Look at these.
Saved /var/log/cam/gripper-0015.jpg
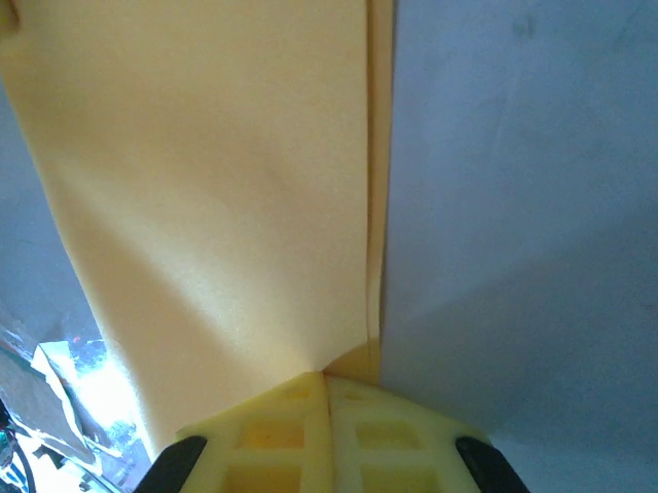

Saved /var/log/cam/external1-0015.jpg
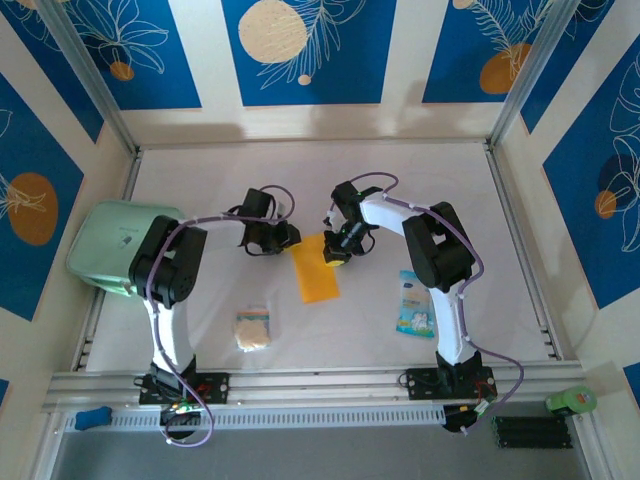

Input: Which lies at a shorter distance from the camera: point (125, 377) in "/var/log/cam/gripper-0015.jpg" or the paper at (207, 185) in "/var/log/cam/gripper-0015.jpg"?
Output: the paper at (207, 185) in "/var/log/cam/gripper-0015.jpg"
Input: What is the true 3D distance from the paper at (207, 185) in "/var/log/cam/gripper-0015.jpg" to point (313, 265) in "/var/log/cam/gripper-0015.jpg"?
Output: 0.026 m
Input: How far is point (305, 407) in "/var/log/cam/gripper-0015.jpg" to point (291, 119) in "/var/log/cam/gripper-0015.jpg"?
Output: 0.050 m
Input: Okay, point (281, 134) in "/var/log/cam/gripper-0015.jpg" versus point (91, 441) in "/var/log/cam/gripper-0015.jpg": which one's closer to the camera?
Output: point (281, 134) in "/var/log/cam/gripper-0015.jpg"
